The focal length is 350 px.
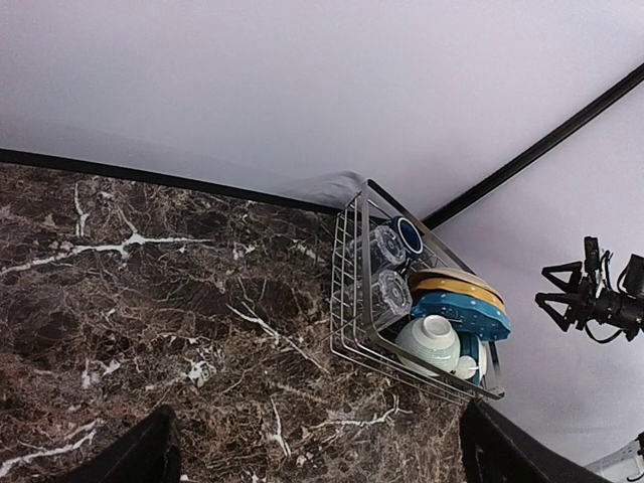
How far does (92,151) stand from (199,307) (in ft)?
0.784

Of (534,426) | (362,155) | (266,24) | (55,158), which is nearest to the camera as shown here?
(266,24)

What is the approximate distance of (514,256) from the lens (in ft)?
2.633

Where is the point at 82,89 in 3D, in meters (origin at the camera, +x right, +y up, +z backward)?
(-0.244, 0.162, -0.282)

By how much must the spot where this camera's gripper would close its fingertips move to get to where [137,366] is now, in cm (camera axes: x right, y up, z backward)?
(-17.2, -6.5, -19.6)

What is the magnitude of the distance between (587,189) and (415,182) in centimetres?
46.3

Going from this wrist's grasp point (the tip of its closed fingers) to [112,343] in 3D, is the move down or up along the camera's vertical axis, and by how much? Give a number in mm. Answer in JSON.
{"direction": "down", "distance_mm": 42}

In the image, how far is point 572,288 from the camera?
501 mm

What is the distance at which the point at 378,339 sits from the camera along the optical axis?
1.231 ft

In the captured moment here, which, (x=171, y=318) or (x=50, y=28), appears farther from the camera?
(x=171, y=318)

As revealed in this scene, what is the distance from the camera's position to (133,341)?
0.977 ft

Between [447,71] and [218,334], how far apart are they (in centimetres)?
47.4

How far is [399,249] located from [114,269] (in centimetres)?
40.3

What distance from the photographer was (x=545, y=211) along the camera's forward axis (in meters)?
0.747

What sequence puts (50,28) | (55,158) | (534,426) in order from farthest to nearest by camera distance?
(534,426)
(55,158)
(50,28)

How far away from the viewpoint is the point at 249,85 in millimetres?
372

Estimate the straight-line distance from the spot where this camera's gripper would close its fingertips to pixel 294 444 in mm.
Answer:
320

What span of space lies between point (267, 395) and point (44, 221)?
0.312 m

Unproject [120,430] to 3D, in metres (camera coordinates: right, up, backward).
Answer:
(-0.172, -0.167, -0.243)

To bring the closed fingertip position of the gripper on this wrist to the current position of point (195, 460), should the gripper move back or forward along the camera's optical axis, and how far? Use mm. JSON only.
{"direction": "forward", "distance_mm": 181}

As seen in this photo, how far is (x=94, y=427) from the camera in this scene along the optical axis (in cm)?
22.8

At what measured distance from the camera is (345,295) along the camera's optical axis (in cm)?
50.4

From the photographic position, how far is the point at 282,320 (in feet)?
1.464

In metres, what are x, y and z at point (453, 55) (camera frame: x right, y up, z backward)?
(0.199, 0.266, -0.415)

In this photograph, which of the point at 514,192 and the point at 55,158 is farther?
the point at 514,192

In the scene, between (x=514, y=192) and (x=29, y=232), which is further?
(x=514, y=192)

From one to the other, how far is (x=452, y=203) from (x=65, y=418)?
3.148 feet
